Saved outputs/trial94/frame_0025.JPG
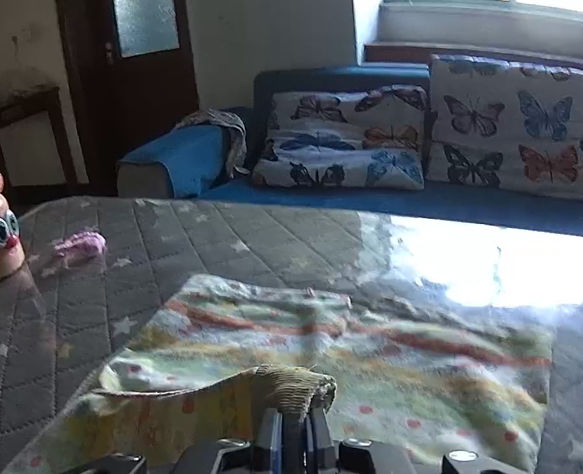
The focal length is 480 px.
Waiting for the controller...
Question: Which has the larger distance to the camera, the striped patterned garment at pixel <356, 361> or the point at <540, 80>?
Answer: The point at <540, 80>

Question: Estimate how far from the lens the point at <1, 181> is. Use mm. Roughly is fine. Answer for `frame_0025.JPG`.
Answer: 524mm

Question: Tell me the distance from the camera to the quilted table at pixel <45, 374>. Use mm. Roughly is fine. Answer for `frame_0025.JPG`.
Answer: 365mm

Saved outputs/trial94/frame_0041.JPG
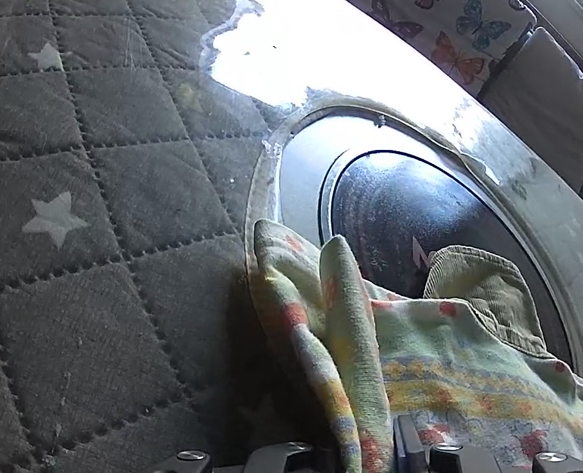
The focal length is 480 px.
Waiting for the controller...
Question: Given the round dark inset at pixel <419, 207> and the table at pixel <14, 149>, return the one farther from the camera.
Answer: The round dark inset

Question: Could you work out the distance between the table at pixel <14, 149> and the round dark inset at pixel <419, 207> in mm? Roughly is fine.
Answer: 244mm

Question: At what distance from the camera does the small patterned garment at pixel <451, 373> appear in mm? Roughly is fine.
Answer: 195mm

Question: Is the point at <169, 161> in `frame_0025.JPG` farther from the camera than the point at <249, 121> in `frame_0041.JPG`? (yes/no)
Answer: Yes

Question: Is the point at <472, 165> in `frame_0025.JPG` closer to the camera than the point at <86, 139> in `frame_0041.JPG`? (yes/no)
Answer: No

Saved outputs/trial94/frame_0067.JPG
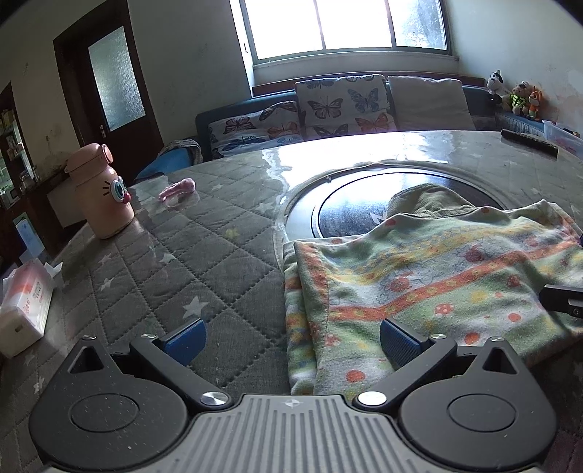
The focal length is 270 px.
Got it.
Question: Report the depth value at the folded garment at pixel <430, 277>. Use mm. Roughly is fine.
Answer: 172mm

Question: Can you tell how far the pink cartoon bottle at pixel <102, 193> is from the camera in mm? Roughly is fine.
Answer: 331mm

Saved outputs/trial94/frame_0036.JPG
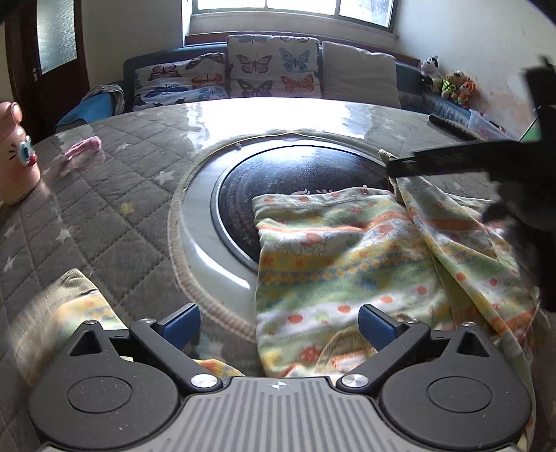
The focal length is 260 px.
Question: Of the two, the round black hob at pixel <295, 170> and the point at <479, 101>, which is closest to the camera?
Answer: The round black hob at pixel <295, 170>

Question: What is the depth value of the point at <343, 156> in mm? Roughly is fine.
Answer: 324mm

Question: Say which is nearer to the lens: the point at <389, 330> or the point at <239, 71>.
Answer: The point at <389, 330>

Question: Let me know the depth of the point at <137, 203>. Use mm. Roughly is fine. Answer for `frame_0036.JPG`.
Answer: 231mm

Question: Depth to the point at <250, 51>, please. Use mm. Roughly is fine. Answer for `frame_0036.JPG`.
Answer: 1301mm

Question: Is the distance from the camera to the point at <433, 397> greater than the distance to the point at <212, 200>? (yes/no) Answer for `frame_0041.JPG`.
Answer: No

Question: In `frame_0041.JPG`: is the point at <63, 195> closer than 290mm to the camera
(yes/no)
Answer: Yes

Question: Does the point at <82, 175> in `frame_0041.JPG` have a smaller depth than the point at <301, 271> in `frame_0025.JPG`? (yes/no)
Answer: Yes

